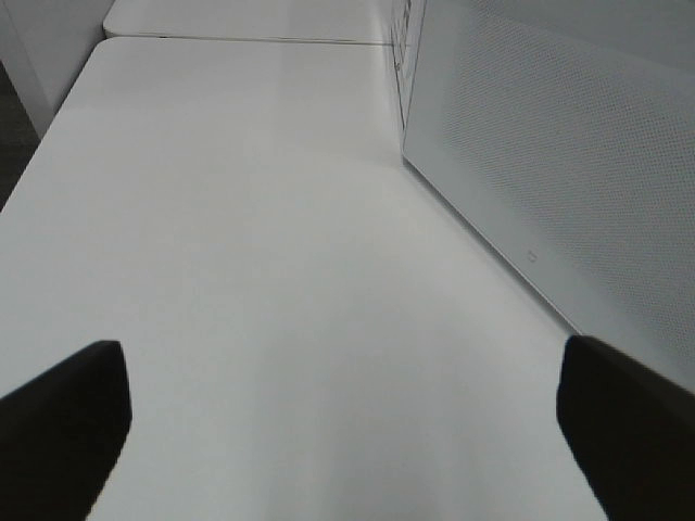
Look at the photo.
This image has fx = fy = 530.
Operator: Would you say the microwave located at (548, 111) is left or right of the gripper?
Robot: right
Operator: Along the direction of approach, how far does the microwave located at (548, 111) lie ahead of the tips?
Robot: 24.9 centimetres
